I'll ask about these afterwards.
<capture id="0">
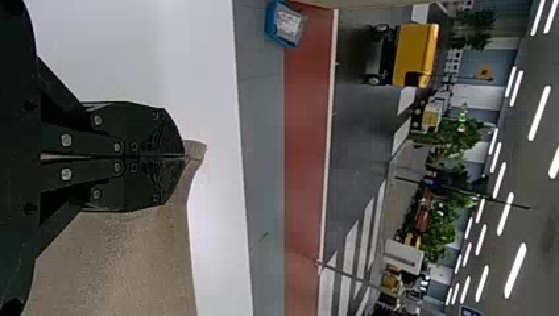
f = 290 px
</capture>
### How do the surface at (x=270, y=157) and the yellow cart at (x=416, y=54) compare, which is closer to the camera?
surface at (x=270, y=157)

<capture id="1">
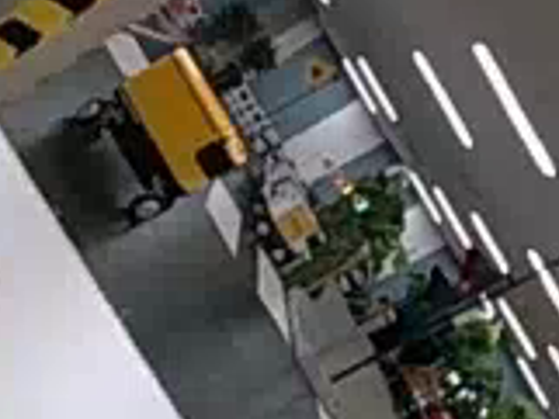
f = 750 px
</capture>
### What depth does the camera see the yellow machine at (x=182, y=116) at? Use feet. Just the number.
13.2

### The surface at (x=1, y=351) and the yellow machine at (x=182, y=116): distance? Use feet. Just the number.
12.0

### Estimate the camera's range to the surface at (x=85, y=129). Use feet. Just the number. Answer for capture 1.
14.2

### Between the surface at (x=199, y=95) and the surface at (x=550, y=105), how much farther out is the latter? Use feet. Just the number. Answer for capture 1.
5.4

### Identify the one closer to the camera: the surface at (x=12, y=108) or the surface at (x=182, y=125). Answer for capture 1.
surface at (x=12, y=108)

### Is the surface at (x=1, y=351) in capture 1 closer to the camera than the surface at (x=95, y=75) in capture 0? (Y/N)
N

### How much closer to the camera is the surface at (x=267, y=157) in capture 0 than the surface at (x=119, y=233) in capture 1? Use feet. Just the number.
5.6

